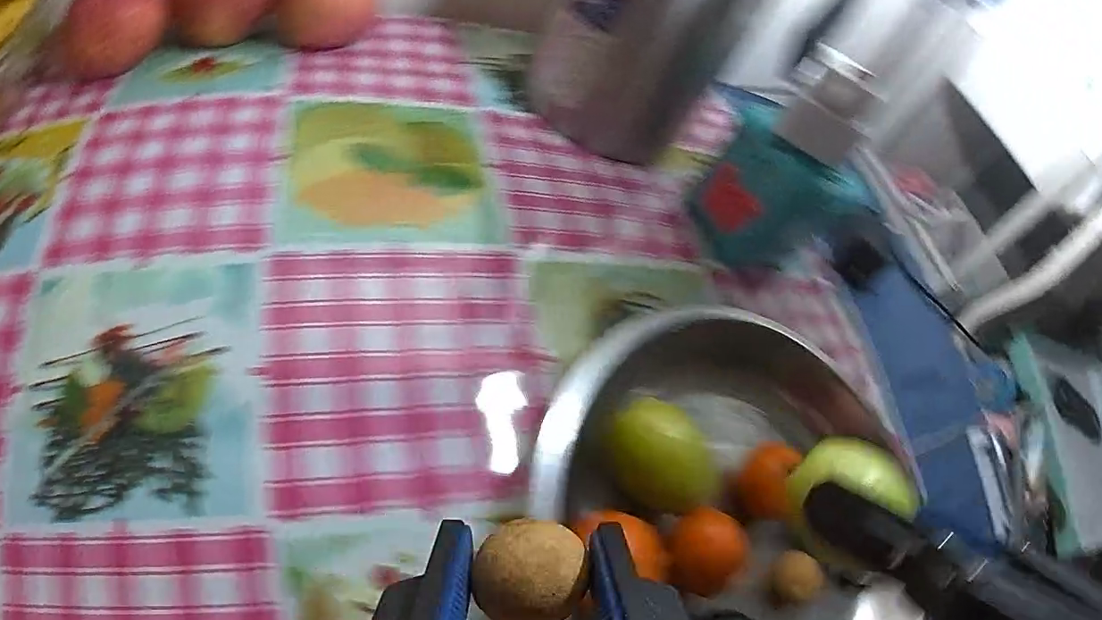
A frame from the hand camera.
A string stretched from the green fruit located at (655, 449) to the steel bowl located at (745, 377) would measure 10 cm.
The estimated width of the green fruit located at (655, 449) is 4 cm.
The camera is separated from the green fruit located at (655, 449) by 21 cm.
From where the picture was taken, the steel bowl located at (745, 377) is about 28 cm away.
